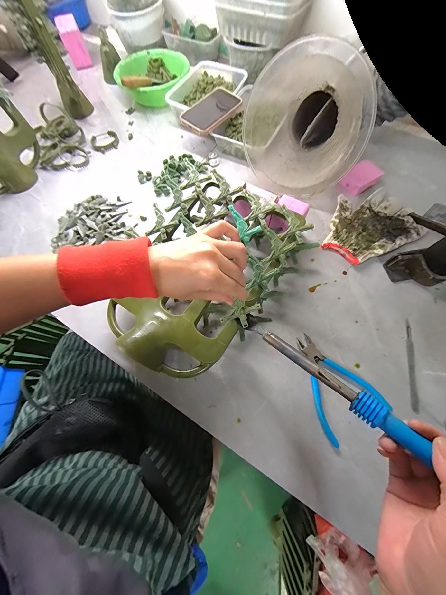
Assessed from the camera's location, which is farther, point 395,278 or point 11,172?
point 11,172

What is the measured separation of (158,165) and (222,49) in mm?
505

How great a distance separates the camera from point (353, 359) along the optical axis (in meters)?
0.350

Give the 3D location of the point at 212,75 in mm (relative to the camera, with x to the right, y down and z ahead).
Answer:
(-29, -623, 620)

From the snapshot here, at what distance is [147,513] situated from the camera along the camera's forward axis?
10.95 inches

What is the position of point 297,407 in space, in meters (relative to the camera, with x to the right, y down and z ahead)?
(0.109, 0.161, 0.322)

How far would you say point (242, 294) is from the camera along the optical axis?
0.297 meters

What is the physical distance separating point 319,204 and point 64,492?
646 mm

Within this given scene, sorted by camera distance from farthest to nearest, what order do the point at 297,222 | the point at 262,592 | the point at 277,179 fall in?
1. the point at 262,592
2. the point at 277,179
3. the point at 297,222

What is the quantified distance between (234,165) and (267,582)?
1355 mm

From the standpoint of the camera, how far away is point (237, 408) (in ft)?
1.084

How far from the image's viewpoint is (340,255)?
1.381 ft

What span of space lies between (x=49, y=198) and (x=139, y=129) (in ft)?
0.973

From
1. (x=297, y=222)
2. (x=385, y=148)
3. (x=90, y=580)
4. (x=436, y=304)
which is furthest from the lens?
(x=385, y=148)

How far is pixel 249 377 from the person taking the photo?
34.5cm

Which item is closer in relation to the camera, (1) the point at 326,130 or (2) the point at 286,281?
(2) the point at 286,281

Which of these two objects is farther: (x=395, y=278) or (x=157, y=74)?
(x=157, y=74)

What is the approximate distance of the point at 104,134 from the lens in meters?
0.582

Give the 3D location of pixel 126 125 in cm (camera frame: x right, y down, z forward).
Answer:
(-26.3, -46.8, 59.9)

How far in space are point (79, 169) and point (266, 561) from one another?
1396mm

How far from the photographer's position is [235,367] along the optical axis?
352 millimetres

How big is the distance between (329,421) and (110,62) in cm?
100.4

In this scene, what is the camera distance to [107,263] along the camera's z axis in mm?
222
